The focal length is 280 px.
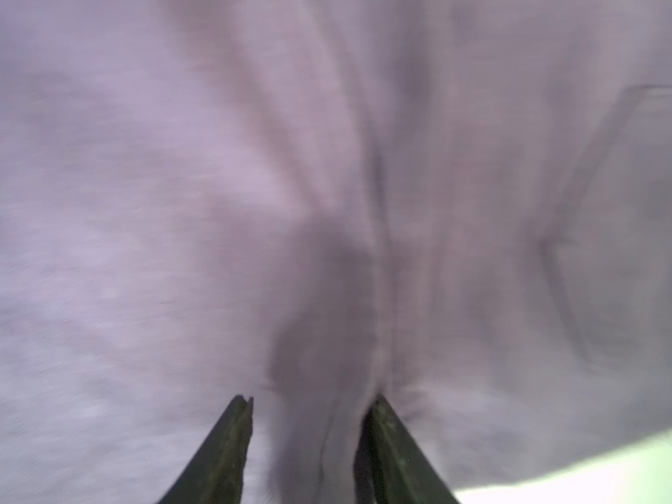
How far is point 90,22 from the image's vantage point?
0.270 ft

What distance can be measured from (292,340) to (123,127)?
0.298 ft

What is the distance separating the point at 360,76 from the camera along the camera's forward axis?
0.103 metres

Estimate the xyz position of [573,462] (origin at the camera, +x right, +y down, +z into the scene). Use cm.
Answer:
(10.8, 9.0, 14.2)

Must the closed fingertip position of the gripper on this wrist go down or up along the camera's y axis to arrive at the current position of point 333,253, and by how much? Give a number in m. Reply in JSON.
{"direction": "up", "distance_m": 0.049}

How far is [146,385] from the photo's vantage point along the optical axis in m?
0.096

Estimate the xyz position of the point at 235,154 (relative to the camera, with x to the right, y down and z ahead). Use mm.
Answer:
(-36, -32, 97)

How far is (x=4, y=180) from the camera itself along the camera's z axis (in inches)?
3.20

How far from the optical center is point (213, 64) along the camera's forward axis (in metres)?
0.091

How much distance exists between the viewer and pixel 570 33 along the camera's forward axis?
119mm

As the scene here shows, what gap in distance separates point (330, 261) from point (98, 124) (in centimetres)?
8.9

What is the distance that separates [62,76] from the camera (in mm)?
82

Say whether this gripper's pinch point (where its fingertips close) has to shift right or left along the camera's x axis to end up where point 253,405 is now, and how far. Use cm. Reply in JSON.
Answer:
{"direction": "left", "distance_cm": 2.2}

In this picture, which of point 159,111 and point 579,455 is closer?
point 159,111

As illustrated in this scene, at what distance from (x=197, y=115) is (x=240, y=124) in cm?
1.5

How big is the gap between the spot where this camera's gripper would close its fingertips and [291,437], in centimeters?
2.3

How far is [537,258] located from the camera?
5.11 inches

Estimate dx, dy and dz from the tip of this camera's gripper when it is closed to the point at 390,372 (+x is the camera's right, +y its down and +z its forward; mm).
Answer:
(31, -5, 20)

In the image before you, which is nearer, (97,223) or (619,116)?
(97,223)

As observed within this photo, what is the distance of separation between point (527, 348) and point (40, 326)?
0.189 meters

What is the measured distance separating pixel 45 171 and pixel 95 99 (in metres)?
0.027

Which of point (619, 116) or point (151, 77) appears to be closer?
point (151, 77)

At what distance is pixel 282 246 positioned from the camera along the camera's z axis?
105 mm

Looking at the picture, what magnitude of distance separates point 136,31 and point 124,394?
0.114 m

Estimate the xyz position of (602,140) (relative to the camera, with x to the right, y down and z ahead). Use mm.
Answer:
(111, -44, 130)
